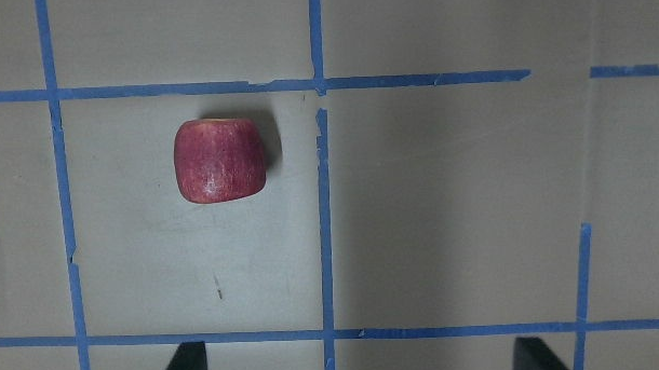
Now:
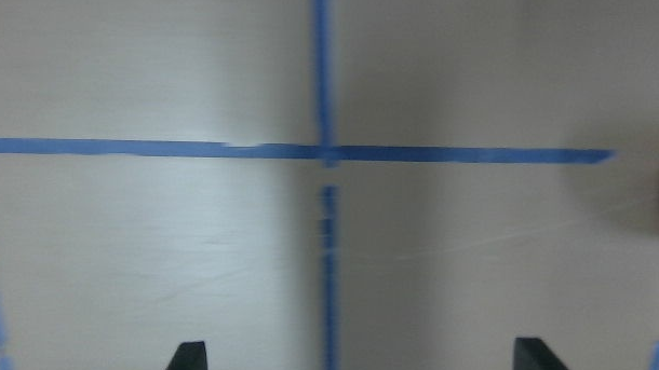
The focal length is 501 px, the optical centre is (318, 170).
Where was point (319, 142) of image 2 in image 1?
[313, 77]
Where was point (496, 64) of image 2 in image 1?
[436, 10]
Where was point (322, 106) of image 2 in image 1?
[314, 49]
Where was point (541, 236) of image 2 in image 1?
[486, 141]
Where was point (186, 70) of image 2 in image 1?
[216, 29]
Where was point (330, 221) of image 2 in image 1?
[321, 137]
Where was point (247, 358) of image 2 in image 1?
[268, 255]
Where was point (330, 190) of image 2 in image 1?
[321, 113]
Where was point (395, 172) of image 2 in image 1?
[371, 96]
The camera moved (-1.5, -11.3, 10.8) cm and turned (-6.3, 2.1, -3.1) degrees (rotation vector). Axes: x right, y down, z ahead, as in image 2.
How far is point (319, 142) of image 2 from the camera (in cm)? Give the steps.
Same point in image 1: (313, 77)
Lens distortion: small
Without the rotation = (313, 77) rotated by (6.3, -2.1, 3.1) degrees = (301, 18)
Shift in y = 18 - 142 = -124 px
Pixels from centre = 18 - 170 = -152 px
Depth = (focal length · move down - pixels from centre · move ahead) / shift = (501 · (-11.3) - (-152) · 10.8) / (-124) = (-5661.3 - (-1641.6)) / (-124) = -4019.7 / (-124) = 32.4 cm
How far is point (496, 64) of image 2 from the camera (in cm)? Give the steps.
Same point in image 1: (436, 10)
Lens distortion: small
Without the rotation = (436, 10) rotated by (6.3, -2.1, 3.1) degrees = (432, -45)
Shift in y = -45 - 64 = -109 px
Pixels from centre = -45 - 170 = -215 px
Depth = (focal length · move down - pixels from centre · move ahead) / shift = (501 · (-11.3) - (-215) · 10.8) / (-109) = (-5661.3 - (-2322)) / (-109) = -3339.3 / (-109) = 30.6 cm
